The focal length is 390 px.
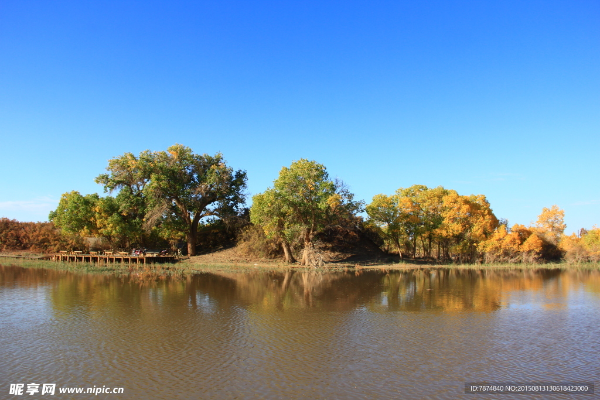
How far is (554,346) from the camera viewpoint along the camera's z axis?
33.3 ft

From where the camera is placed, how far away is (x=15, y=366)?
862 cm

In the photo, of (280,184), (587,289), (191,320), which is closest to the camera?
(191,320)

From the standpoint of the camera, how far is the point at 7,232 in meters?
49.4

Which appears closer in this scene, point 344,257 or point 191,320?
point 191,320

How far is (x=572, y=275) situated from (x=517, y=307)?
1700 centimetres

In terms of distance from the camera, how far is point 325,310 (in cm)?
1490

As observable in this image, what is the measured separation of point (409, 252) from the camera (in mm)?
45062

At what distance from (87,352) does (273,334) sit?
478cm

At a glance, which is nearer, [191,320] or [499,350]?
[499,350]

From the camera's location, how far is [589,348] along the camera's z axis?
33.0 feet

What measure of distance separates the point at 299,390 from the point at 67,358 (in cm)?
570

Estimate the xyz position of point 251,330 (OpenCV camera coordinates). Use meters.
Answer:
(-1.47, 3.92, 11.64)

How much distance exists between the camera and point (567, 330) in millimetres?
11641

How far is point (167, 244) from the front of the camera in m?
45.0

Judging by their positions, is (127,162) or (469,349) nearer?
(469,349)

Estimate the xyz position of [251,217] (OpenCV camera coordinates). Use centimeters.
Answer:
(-445, 160, 3531)

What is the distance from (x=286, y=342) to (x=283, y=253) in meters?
29.0

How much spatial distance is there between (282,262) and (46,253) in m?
28.4

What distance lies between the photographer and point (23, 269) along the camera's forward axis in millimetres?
30875

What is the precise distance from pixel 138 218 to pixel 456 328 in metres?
35.3

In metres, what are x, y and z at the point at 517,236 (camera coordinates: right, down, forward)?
(20.99, 3.50, 37.41)

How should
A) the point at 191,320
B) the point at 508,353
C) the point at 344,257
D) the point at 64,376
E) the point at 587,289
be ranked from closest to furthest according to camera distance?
the point at 64,376, the point at 508,353, the point at 191,320, the point at 587,289, the point at 344,257
